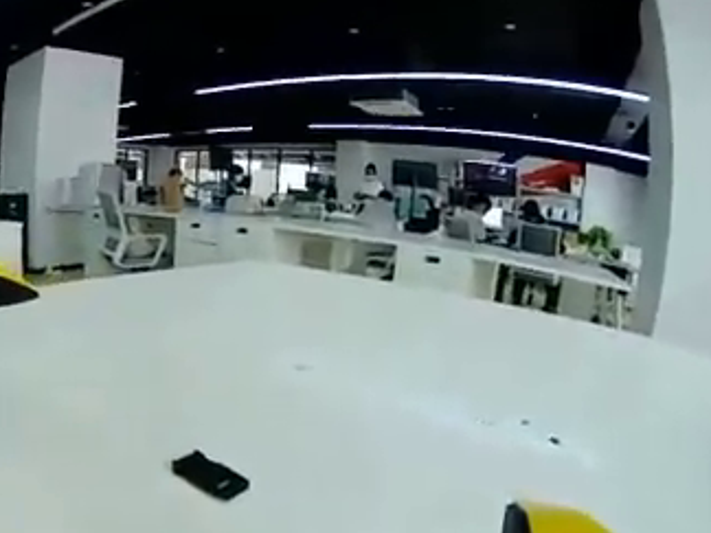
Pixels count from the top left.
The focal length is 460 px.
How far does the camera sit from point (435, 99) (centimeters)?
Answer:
Roughly 531.5 cm from the viewpoint.
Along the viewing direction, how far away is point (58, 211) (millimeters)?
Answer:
3761 mm or so.
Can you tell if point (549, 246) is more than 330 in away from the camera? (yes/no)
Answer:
No
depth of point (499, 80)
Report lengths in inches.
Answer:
Point (499, 80) sits about 179.0 in away.
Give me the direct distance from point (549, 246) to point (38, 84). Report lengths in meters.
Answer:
My estimate is 5.176 m.
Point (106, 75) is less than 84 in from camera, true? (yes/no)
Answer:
No
